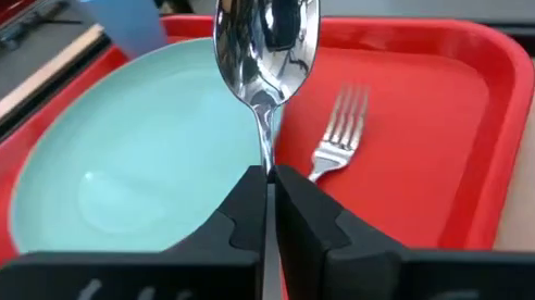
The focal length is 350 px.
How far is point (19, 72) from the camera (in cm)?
301.2
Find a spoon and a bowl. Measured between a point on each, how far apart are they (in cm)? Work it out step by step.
Spoon: pixel (268, 14), depth ~ 11.3 cm
Bowl: pixel (136, 155), depth ~ 31.7 cm
Difference across the image ~ 11.7 cm
Depth difference = 31.7 - 11.3 = 20.4 cm
Distance = sqrt(difference across the image**2 + depth difference**2) = sqrt(11.7**2 + 20.4**2) = 23.5 cm
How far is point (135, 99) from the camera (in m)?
0.363
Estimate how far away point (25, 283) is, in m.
0.035
